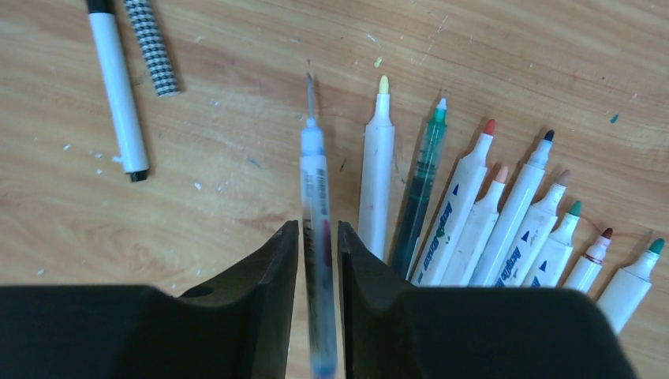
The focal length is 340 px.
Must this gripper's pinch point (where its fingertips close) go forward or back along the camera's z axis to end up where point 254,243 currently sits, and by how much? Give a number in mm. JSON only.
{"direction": "forward", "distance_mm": 18}

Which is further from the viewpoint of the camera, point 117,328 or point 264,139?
point 264,139

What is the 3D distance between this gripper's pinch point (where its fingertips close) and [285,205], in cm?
2.4

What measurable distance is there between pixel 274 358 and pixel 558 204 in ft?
0.469

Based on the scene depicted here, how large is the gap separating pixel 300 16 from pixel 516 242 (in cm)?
14.0

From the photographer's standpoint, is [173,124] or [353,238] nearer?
[353,238]

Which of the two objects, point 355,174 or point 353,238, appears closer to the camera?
point 353,238

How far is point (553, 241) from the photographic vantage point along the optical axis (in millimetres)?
154

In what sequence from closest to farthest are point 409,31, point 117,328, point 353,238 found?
point 117,328 → point 353,238 → point 409,31

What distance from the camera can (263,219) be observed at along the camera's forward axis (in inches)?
6.47

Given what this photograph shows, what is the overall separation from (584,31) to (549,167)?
5.8 centimetres

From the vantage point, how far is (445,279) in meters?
0.156

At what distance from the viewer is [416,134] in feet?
0.501

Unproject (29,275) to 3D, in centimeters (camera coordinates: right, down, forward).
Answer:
(-15.8, 4.6, 17.6)

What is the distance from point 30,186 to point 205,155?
9.1 cm

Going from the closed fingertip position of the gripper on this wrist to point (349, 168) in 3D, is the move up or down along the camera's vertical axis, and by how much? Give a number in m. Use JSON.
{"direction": "up", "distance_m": 0.028}

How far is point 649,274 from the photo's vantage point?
0.538 feet

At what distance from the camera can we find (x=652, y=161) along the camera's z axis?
0.497ft

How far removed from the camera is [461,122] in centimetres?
15.1

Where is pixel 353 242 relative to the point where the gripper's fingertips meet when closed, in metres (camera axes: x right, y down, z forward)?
(0.013, -0.001, -0.031)

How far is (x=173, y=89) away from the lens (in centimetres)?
14.5

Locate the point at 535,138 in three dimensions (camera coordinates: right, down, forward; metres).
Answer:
(0.092, -0.022, 0.151)

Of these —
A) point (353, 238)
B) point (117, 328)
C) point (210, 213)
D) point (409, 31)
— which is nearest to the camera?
point (117, 328)

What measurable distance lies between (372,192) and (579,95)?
0.099 metres

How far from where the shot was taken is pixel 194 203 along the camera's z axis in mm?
164

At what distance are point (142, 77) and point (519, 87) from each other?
167 mm

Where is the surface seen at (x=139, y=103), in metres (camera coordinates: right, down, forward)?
(-0.088, -0.039, 0.154)
